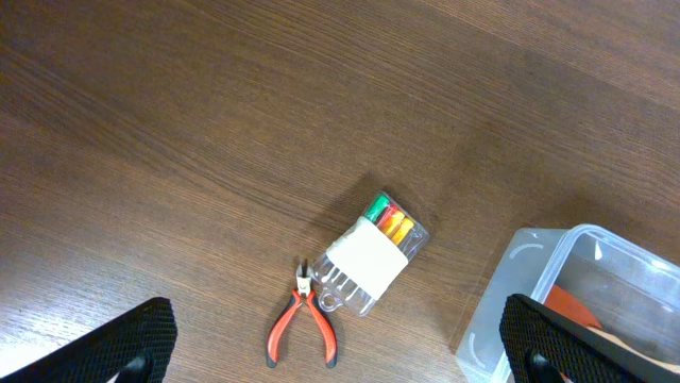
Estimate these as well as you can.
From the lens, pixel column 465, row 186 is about 14.8 inches away.
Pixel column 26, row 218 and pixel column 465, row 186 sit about 18.2 inches from each other.
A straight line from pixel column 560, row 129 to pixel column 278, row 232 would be 13.1 inches long.
